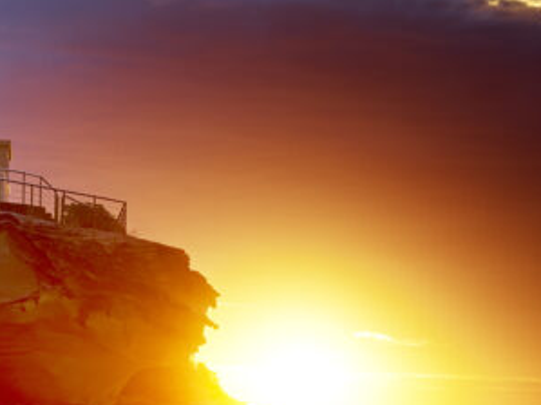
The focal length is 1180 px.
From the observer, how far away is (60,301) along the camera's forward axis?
3252 cm

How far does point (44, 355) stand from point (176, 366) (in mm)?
5366

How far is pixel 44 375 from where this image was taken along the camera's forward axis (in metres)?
32.8

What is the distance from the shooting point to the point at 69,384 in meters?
33.1

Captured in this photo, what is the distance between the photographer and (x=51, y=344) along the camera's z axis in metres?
32.6

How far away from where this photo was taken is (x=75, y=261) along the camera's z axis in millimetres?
33253

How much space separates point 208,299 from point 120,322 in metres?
4.33

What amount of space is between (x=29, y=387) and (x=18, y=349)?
1.26 meters

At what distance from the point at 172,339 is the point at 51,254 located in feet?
18.2

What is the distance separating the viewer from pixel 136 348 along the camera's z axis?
3494 centimetres

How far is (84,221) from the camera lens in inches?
1445

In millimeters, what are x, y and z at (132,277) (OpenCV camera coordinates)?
(-4056, 2226, 34794)

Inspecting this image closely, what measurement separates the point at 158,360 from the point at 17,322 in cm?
569

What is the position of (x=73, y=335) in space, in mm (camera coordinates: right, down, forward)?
(-5543, 3760, 33033)

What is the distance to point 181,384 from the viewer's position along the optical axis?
3653 cm

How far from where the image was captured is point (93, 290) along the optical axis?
110 feet

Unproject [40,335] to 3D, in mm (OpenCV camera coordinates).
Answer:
(-6326, 3687, 32262)
